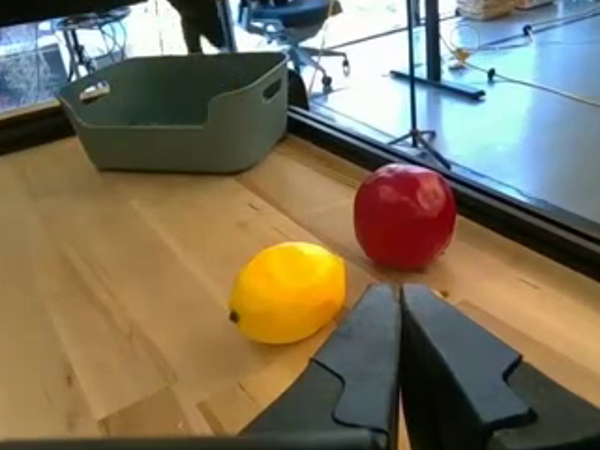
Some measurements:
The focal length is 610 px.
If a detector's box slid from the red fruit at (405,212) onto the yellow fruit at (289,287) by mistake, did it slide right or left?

left

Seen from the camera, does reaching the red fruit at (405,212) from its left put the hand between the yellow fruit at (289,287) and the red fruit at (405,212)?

yes

